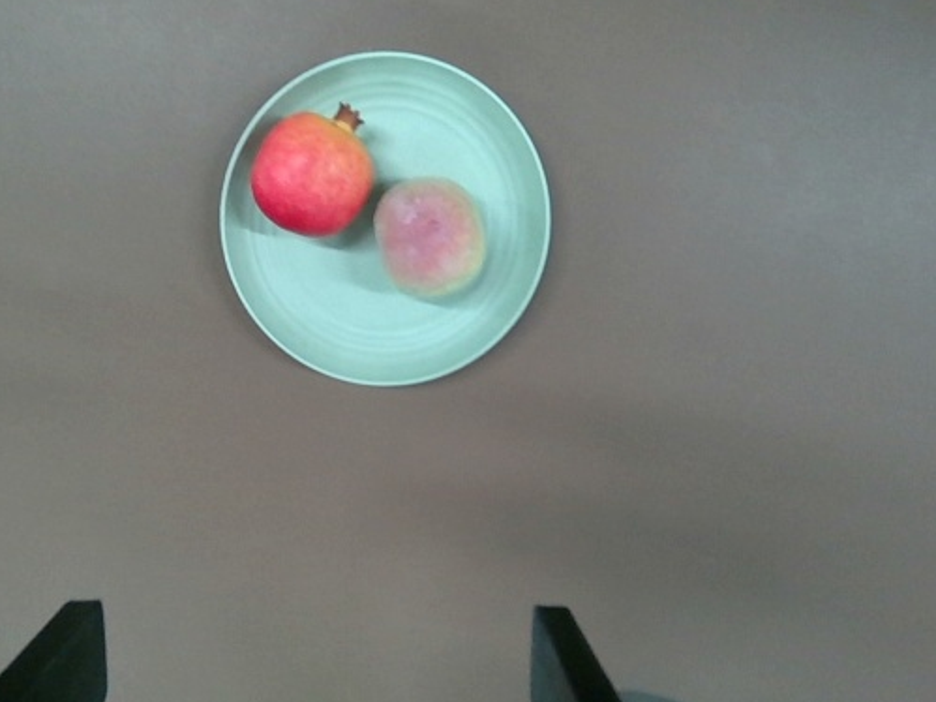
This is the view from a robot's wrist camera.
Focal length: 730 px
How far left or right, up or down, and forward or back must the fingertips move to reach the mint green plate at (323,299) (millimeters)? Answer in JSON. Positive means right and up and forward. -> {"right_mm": -21, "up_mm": 59, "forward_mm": 373}
